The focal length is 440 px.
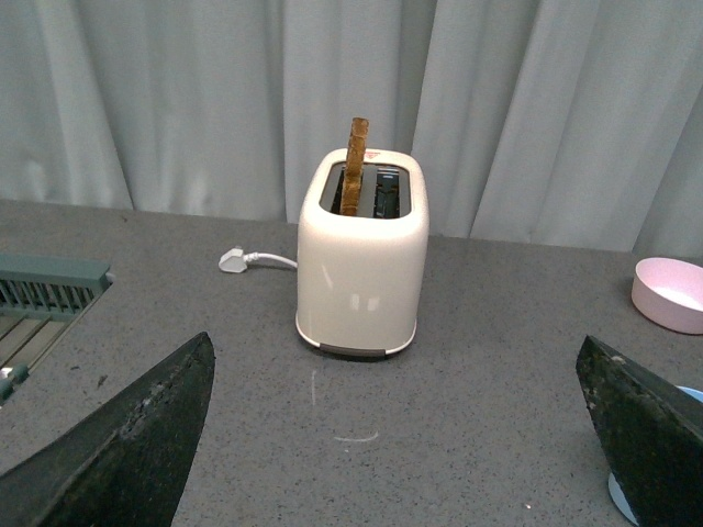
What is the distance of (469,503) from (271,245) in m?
0.448

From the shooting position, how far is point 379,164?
1.711 ft

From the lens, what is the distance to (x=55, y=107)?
67.6 centimetres

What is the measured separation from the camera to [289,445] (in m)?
0.389

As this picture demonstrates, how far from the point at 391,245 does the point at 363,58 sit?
0.328 meters

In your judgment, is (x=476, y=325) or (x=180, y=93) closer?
(x=476, y=325)

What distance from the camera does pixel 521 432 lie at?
1.359 feet

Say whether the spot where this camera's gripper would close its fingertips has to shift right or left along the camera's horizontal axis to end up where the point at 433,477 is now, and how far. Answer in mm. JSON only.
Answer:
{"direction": "right", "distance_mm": 60}

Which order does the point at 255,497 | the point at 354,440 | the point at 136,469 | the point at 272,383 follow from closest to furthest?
the point at 136,469 → the point at 255,497 → the point at 354,440 → the point at 272,383

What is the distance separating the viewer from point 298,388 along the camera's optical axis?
17.41 inches

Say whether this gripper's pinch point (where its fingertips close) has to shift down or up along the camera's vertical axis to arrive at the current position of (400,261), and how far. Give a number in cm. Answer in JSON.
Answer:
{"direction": "up", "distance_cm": 2.6}

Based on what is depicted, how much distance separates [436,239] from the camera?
714 mm

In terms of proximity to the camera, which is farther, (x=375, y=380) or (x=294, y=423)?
(x=375, y=380)

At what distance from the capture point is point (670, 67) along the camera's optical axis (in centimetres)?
56.2

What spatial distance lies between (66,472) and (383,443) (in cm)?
36.7

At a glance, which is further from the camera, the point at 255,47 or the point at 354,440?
the point at 255,47

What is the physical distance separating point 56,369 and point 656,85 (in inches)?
31.39

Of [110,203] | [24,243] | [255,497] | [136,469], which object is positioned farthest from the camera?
[110,203]

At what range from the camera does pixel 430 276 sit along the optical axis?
0.627 metres

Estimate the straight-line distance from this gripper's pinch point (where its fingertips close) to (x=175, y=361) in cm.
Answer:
4.8

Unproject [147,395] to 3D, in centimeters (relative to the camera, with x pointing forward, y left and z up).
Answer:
(7.6, 3.5, -2.2)

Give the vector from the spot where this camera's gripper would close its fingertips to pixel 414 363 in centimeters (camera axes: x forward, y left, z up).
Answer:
(37.7, -5.9, -8.4)

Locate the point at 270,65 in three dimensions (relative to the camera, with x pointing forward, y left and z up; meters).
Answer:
(0.621, 0.114, 0.292)

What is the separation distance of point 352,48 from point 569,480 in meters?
0.556

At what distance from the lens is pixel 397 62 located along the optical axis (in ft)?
1.951

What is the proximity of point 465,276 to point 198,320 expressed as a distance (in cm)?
36.7

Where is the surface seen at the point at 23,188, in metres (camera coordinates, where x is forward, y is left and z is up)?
(0.750, 0.566, 0.142)
